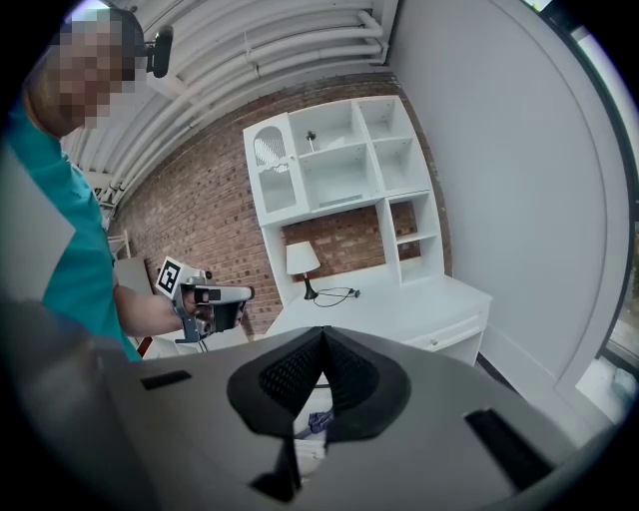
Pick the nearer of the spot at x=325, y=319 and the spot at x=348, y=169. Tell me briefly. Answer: The spot at x=325, y=319, by the look of it.
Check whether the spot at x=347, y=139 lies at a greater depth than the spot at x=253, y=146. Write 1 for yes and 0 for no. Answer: 1
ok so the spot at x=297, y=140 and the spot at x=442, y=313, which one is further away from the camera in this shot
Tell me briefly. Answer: Farther: the spot at x=297, y=140
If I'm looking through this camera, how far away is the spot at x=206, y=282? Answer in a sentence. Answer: It's 9.9 inches away.
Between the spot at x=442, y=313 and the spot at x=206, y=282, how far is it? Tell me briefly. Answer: Estimated: 29.3 inches.
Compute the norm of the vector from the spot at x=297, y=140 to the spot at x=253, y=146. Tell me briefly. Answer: Roughly 10.4 inches.
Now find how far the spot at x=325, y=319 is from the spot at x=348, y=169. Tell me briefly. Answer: Around 36.2 inches, point to point.
